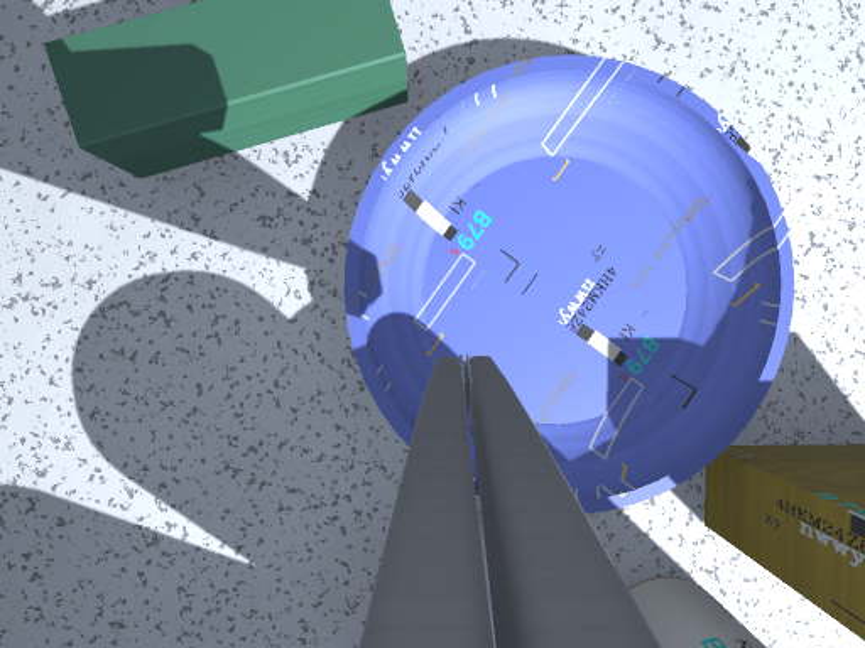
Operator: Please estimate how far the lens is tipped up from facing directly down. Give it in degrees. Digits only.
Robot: 3
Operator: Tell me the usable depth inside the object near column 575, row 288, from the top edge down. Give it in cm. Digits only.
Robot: 1.7
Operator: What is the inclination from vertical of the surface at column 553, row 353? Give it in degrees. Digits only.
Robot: 90
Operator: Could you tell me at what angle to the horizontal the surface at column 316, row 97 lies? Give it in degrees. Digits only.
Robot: 90
